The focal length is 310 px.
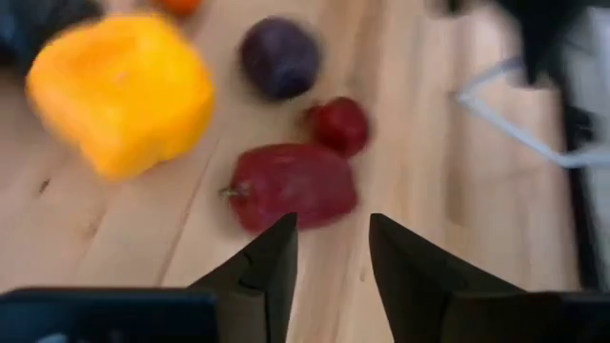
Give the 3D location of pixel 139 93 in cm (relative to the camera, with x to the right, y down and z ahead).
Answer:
(-6.9, -3.3, 12.9)

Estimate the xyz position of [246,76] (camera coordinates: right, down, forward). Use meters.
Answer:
(-0.044, -0.071, 0.230)

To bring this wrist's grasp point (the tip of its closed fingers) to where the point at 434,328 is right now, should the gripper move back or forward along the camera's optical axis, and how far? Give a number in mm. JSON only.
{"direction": "back", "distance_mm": 46}

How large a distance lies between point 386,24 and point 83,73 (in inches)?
11.69

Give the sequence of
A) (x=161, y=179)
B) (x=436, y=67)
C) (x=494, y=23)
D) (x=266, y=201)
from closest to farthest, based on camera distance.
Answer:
(x=266, y=201) < (x=161, y=179) < (x=436, y=67) < (x=494, y=23)

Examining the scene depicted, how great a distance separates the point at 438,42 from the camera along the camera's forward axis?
366 millimetres

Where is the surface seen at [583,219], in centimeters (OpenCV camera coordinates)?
(35.8, 6.0, 39.8)

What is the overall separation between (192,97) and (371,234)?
0.101 meters

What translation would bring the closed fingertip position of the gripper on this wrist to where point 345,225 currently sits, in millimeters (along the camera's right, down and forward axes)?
(20, 22, 133)

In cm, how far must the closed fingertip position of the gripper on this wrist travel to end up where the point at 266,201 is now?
6.4

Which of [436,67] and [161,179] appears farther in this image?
[436,67]

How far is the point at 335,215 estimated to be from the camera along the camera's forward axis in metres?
0.190

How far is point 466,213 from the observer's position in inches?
12.12

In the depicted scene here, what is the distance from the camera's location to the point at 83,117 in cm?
12.2

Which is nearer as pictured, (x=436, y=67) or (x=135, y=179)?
(x=135, y=179)

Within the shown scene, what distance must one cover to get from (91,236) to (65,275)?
0.071 feet

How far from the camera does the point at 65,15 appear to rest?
0.155m

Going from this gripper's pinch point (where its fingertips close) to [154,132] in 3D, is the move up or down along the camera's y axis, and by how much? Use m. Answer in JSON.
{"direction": "up", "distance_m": 0.036}

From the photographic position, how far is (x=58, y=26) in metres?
0.154

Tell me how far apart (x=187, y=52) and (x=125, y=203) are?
95 millimetres

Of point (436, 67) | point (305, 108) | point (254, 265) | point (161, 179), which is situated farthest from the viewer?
point (436, 67)

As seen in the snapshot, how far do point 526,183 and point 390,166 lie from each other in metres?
0.210

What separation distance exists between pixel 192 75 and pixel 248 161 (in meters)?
0.053

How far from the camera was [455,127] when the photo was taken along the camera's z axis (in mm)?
336

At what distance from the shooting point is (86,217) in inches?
6.65

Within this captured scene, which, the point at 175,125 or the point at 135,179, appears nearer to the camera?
the point at 175,125

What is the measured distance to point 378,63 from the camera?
30.9 centimetres
